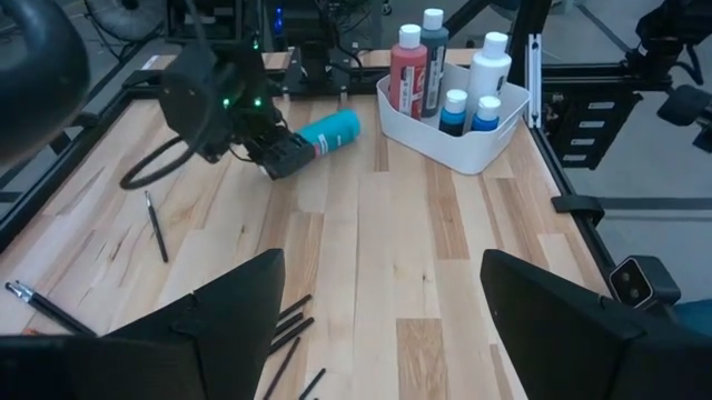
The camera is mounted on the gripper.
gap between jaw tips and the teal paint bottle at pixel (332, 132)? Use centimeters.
About 44 cm
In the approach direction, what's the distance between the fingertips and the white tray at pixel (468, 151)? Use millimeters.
About 385 mm
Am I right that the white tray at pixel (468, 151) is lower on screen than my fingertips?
No
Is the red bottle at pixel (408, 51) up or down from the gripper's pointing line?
Up
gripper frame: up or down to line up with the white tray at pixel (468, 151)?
Down
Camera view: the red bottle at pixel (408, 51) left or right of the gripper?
Right
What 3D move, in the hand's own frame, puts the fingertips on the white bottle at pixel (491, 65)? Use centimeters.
Right: 16 cm, up: 7 cm, forward: 39 cm
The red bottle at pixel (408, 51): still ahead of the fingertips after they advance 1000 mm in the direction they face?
No
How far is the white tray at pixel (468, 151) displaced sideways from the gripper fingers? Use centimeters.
Right: 14 cm
